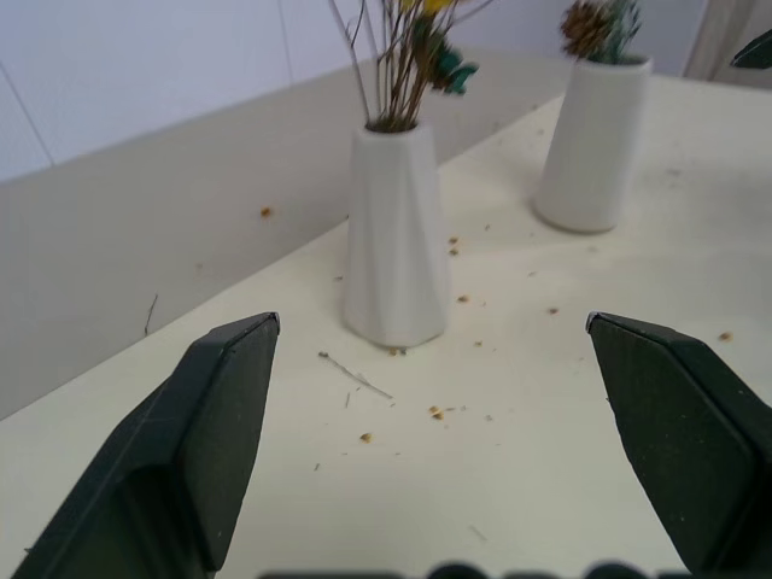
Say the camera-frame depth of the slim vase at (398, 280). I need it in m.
0.293 metres.
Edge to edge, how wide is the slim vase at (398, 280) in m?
0.059 metres.
